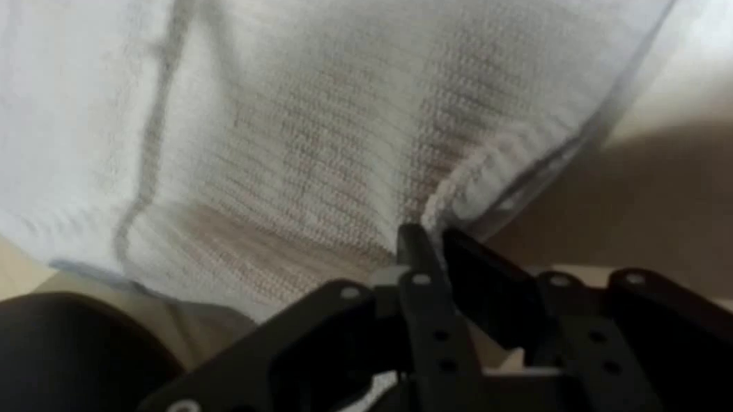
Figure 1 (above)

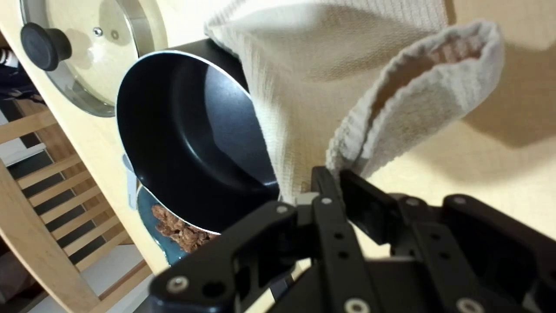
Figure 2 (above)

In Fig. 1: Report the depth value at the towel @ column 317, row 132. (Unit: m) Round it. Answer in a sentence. The towel @ column 317, row 132 sits about 0.19 m away.
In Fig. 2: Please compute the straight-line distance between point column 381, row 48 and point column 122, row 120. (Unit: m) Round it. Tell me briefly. Just about 0.28 m.
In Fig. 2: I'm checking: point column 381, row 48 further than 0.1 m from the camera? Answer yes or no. Yes.
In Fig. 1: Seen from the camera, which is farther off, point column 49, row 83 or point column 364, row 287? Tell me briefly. Point column 49, row 83.
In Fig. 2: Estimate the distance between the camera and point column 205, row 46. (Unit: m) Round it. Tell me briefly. Approximately 0.29 m.
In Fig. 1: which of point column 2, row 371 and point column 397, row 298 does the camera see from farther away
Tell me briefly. Probably point column 2, row 371.
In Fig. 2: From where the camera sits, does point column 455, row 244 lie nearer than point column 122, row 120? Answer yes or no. Yes.
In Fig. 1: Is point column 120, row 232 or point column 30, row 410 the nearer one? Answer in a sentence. I'd say point column 30, row 410.
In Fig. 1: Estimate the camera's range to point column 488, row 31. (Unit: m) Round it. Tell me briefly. Close to 0.17 m.
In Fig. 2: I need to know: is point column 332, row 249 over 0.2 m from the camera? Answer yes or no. No.
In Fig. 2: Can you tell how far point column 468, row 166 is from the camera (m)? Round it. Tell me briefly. Roughly 0.30 m.
